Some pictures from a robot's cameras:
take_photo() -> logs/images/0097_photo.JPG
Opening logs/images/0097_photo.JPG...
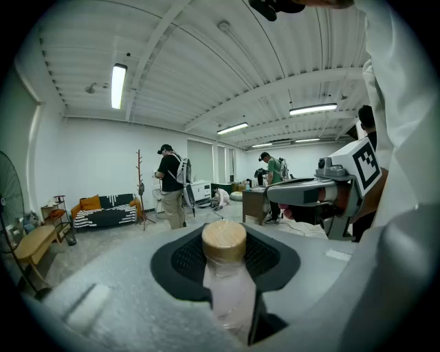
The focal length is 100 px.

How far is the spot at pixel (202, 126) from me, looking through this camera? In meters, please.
3.59
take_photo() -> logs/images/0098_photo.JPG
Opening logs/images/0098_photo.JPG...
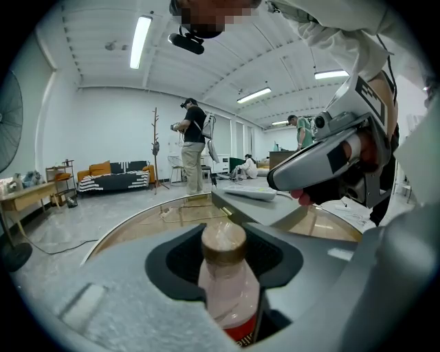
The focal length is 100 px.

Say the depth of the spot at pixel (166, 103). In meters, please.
2.48
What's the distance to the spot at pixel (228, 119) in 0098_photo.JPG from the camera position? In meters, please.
4.32
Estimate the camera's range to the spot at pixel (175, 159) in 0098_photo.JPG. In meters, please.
2.55
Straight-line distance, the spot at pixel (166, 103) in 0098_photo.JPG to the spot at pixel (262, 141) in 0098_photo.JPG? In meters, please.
5.13
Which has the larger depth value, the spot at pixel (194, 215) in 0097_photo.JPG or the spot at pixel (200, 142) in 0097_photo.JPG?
spot at pixel (200, 142) in 0097_photo.JPG
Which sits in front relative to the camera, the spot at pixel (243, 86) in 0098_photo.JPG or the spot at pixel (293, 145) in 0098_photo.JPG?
spot at pixel (243, 86) in 0098_photo.JPG
